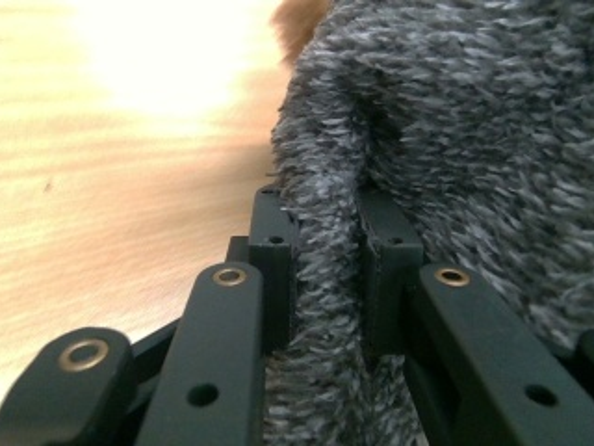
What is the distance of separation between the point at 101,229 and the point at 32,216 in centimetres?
2.5

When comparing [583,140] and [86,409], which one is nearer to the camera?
[86,409]

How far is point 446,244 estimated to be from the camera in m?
0.109

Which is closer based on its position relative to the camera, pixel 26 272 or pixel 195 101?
pixel 26 272

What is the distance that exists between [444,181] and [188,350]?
0.081 meters

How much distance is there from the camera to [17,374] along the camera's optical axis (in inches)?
4.70

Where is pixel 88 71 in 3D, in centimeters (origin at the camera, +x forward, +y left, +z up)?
(19.8, 10.4, 7.5)

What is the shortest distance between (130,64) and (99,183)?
8.1 cm

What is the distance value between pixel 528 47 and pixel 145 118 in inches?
6.22

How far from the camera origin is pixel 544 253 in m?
0.095

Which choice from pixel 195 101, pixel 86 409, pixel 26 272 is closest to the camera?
pixel 86 409

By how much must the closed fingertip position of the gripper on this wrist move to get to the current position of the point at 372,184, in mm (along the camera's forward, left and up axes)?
(5, -17, 6)

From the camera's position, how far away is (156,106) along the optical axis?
0.641 feet

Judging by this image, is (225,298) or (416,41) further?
(416,41)

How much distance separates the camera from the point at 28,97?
0.586ft

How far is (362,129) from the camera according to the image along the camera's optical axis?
0.107 metres

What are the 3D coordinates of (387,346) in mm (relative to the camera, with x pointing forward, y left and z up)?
(88, -20, -27)

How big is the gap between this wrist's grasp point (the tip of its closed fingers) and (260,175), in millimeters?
83

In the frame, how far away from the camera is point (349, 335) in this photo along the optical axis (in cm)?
9.0

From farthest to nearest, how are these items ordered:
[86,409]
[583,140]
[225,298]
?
[583,140], [225,298], [86,409]

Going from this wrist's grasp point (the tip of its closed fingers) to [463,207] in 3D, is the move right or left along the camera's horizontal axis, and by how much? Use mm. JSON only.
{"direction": "right", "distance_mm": 41}

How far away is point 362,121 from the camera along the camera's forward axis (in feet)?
0.349

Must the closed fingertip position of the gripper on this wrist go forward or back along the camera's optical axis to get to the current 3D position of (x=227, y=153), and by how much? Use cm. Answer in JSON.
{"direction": "forward", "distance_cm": 8.2}

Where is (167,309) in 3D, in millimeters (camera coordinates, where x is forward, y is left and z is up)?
(142, 45, -30)

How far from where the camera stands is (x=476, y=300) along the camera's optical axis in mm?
70

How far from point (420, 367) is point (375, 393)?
0.86 inches
